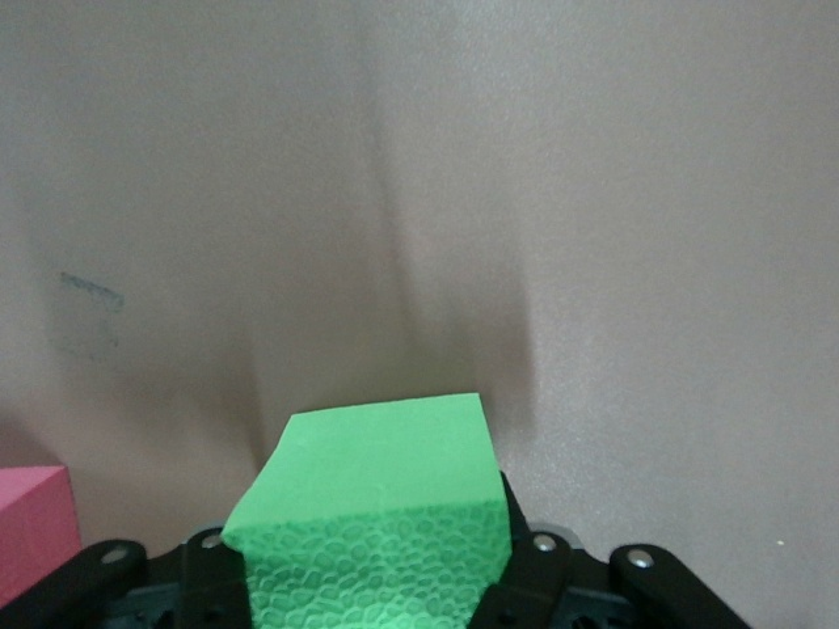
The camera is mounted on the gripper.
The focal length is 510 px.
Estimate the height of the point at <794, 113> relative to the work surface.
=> 0.000 m.
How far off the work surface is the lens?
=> 0.155 m.
